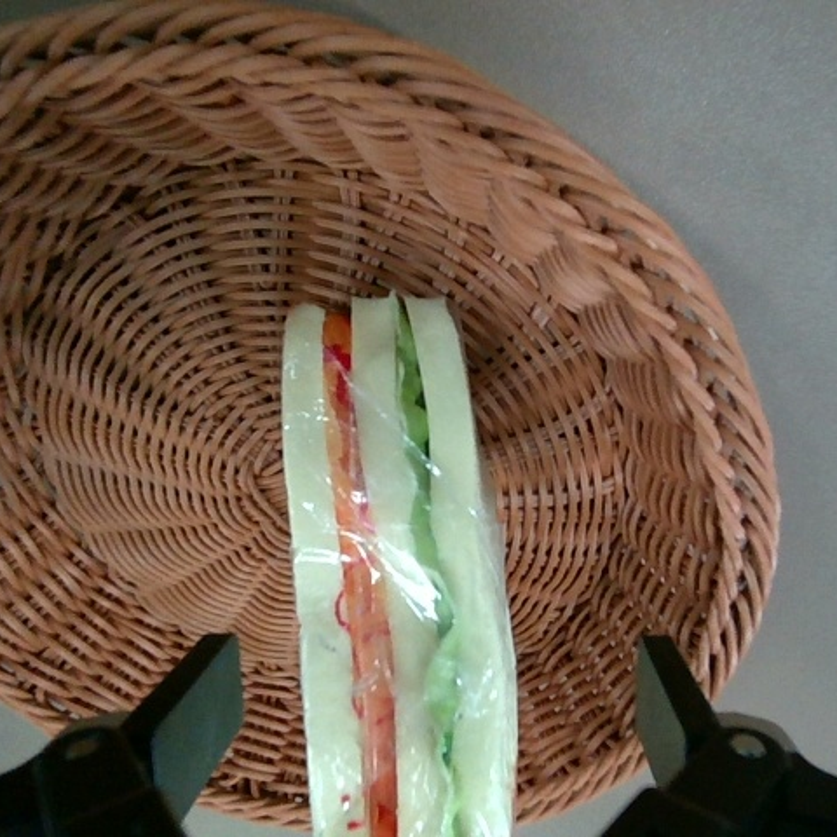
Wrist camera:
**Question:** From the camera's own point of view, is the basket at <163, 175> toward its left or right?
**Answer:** left

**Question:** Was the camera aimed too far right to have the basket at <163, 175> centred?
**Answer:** yes

